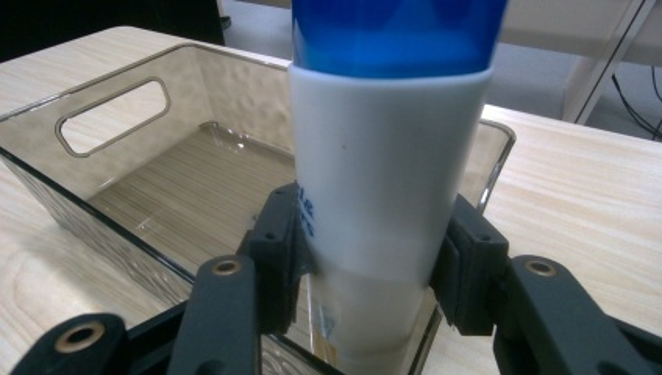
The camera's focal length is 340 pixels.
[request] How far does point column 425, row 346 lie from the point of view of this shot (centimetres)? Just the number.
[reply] 8.3
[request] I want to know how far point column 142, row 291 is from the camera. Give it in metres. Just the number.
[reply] 0.200
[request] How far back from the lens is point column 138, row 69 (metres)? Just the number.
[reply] 0.254
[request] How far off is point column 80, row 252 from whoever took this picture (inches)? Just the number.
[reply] 8.7
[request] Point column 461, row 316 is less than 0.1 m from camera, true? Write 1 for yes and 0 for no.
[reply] 1
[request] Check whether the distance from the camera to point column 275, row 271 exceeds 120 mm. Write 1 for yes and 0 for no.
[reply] 0
